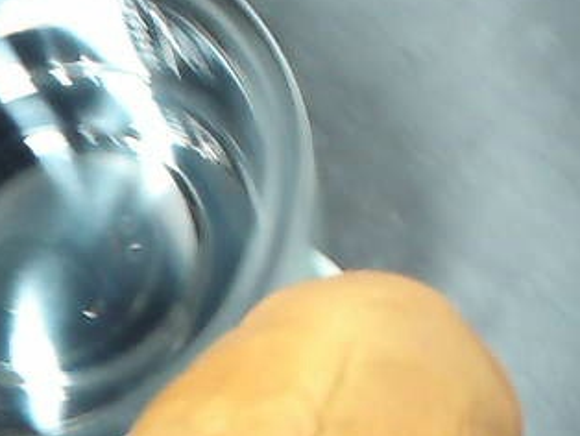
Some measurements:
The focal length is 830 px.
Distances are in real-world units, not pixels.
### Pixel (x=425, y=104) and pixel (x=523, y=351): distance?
roughly 6 inches

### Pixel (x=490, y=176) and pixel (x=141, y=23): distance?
roughly 8 inches

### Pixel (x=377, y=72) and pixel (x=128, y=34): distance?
roughly 6 inches

